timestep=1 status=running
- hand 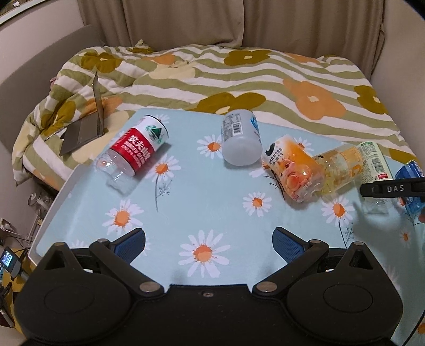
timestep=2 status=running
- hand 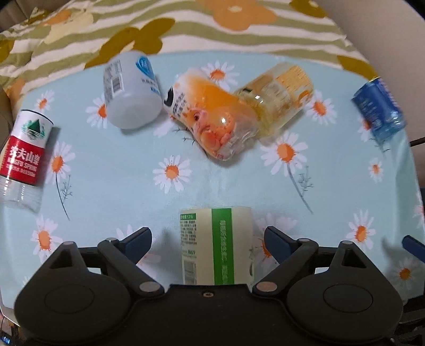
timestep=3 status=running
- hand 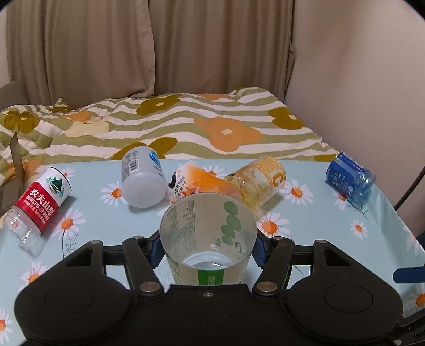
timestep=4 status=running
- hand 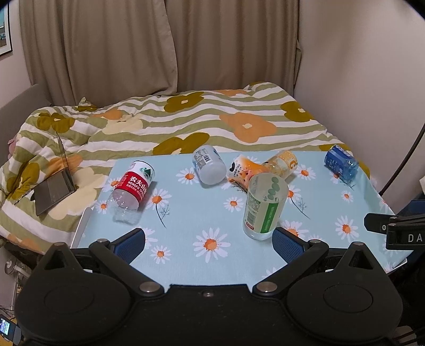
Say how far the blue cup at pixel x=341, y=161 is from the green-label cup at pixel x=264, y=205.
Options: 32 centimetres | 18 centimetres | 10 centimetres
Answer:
32 centimetres
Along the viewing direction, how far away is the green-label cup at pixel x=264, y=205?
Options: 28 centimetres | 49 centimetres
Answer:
28 centimetres
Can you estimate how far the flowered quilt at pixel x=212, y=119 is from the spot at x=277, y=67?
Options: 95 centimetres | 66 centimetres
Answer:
95 centimetres
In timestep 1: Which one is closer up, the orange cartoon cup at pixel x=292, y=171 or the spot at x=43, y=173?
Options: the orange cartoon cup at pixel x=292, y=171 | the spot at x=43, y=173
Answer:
the orange cartoon cup at pixel x=292, y=171
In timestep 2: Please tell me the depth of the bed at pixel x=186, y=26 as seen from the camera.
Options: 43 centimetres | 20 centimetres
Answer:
43 centimetres
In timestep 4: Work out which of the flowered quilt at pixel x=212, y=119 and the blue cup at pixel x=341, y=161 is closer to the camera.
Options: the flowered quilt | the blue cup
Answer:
the blue cup
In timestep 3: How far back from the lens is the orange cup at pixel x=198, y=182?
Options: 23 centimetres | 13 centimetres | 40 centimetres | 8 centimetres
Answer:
23 centimetres
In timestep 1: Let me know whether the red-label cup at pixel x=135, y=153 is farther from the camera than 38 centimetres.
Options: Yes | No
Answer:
No
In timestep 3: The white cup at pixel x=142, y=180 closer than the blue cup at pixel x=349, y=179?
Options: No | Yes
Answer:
Yes
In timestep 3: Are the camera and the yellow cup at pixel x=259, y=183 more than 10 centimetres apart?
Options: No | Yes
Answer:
Yes
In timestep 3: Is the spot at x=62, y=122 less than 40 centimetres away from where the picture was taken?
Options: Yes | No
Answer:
No
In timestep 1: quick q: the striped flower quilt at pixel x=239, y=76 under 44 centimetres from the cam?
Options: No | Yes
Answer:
No
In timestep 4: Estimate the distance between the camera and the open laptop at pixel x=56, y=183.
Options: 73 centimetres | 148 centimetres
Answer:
73 centimetres
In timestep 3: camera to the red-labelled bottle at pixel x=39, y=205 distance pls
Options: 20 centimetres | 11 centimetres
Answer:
20 centimetres
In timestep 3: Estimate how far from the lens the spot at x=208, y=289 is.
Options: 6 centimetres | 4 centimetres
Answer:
6 centimetres
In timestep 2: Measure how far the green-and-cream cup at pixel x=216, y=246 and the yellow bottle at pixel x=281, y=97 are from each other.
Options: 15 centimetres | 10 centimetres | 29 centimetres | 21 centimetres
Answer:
15 centimetres
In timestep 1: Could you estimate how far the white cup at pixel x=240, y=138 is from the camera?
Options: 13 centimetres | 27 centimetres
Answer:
27 centimetres
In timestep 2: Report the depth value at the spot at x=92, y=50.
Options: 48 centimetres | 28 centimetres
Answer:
48 centimetres
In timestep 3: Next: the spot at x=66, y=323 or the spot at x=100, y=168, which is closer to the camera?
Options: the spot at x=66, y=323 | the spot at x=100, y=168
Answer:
the spot at x=66, y=323
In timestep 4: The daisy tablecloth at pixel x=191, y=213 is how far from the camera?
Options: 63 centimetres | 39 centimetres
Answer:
39 centimetres
